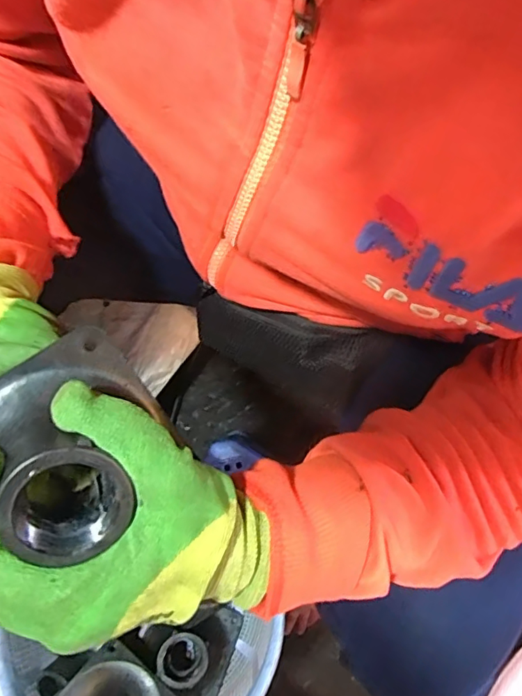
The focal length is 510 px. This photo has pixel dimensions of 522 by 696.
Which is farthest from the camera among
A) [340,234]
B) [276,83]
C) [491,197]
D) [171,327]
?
[171,327]

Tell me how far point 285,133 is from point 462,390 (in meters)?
0.185

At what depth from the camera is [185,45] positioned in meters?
0.206

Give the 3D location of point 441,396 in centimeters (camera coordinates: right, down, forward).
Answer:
(11.4, 3.1, 30.9)

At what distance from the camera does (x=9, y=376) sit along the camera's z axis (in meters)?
0.218

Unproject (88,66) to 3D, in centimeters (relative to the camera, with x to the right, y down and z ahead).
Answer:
(-8.0, -13.2, 25.1)

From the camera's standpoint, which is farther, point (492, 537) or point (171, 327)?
point (171, 327)

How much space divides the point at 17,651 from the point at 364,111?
0.556m

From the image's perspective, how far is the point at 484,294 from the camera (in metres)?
0.194

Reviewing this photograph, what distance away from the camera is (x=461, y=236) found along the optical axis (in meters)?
0.176

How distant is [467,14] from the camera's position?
0.134 m

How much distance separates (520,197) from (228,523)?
16.3cm

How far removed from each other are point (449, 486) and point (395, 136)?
0.166 m

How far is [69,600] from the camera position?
0.600 feet

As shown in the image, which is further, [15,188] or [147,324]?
[147,324]

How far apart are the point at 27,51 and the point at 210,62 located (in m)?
0.165

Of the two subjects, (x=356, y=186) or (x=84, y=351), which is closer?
(x=356, y=186)

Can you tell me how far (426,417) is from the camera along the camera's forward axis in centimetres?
28.5

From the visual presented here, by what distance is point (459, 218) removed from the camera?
0.172 m

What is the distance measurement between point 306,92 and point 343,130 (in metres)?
0.018

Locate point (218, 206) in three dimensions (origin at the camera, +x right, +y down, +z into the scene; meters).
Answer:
(-0.020, -0.069, 0.252)

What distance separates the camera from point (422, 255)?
19.2cm

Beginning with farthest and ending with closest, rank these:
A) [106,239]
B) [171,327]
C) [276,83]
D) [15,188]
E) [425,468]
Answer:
[171,327], [106,239], [15,188], [425,468], [276,83]
